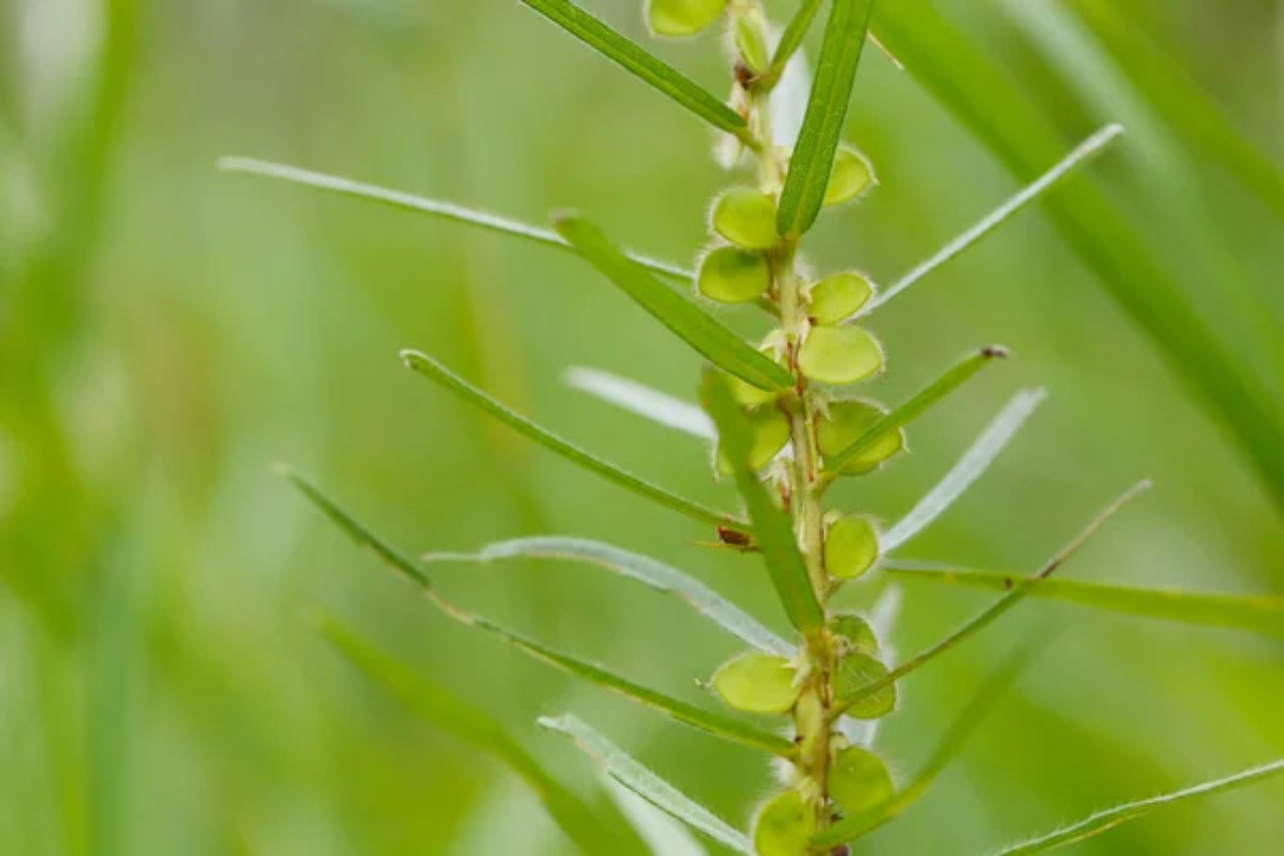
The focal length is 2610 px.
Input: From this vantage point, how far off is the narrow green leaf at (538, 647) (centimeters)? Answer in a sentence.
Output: Measured from the camera, the narrow green leaf at (538, 647) is 15.1cm away.
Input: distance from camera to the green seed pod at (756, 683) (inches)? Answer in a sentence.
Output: From the viewpoint of this photo, the green seed pod at (756, 683) is 6.0in away.
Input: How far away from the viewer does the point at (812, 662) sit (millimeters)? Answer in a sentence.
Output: Relative to the camera, the point at (812, 662) sits at a depth of 151mm.
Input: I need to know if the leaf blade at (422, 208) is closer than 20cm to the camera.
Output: Yes.
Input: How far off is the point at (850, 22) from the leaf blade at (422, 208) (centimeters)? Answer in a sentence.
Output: The direct distance between the leaf blade at (422, 208) and the point at (850, 22) works out to 3.0cm.
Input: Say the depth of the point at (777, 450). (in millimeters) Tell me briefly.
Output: Measured from the camera, the point at (777, 450) is 154mm away.
